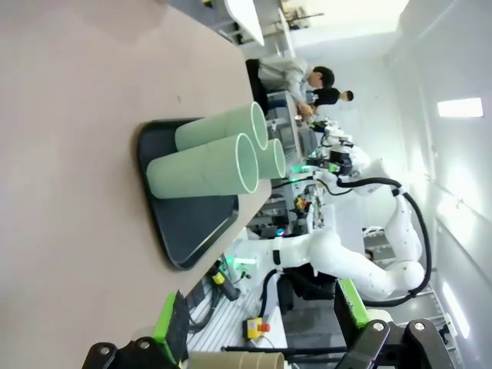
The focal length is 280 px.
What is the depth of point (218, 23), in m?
1.285
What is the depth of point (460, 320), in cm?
245.3
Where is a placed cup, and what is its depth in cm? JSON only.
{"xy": [221, 167], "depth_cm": 36.1}
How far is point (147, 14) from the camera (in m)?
0.453
